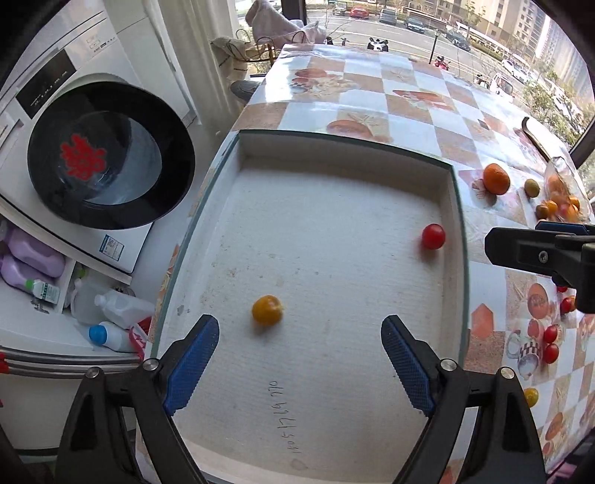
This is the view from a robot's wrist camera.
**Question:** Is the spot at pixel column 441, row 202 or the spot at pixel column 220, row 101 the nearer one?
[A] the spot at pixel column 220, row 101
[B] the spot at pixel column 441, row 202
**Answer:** [B]

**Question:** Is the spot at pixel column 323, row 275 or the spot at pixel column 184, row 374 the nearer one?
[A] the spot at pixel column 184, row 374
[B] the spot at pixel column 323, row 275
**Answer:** [A]

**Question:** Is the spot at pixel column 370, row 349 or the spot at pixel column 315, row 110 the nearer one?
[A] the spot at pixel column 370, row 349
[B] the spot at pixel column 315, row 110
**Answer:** [A]

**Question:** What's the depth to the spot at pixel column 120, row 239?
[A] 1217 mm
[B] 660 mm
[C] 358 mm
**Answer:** [B]

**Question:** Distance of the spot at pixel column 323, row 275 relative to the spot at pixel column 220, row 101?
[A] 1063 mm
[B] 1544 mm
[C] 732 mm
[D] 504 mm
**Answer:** [A]

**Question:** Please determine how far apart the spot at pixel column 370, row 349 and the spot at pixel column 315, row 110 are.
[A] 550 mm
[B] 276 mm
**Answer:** [B]

